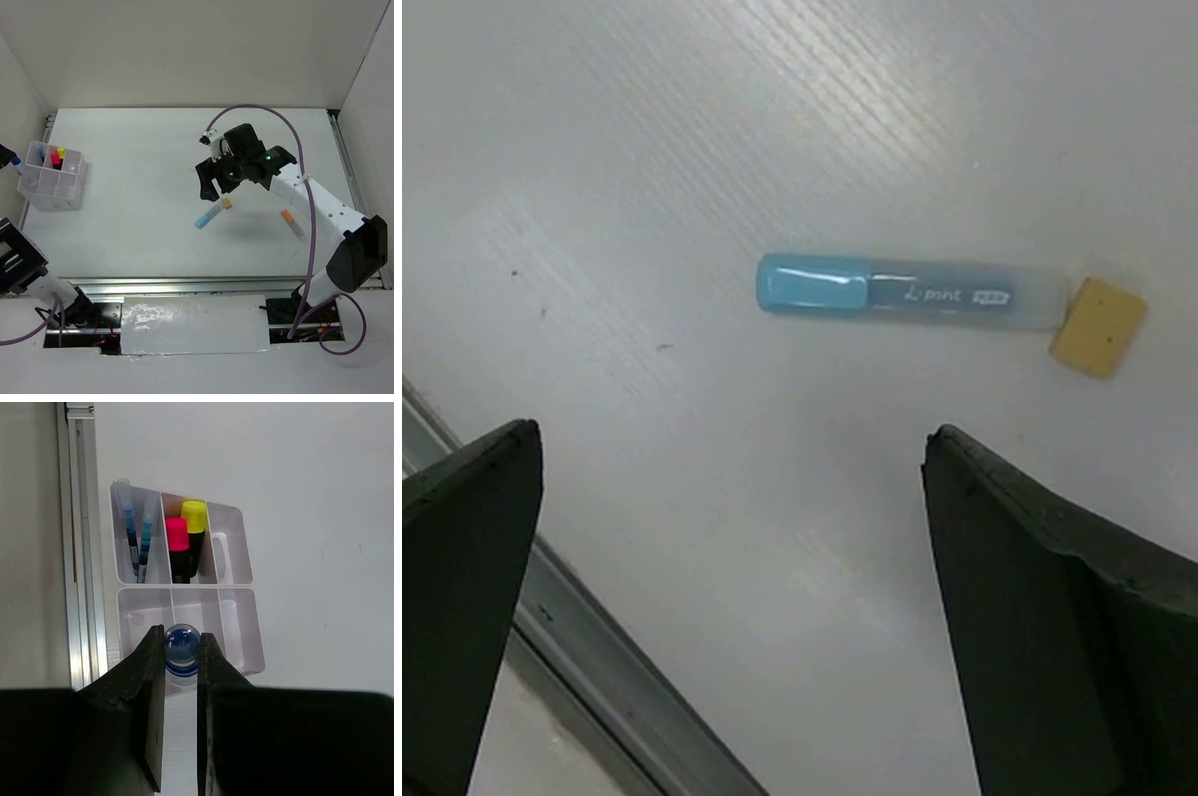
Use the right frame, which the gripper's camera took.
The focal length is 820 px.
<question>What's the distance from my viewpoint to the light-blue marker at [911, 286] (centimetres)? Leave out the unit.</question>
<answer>30.9</answer>
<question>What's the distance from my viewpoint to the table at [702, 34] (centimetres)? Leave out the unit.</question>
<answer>32.5</answer>
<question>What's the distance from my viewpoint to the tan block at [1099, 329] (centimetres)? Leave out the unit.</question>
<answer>29.6</answer>
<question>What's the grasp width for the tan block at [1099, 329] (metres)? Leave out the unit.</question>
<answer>0.026</answer>
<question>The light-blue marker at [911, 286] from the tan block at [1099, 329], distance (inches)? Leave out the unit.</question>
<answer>2.8</answer>
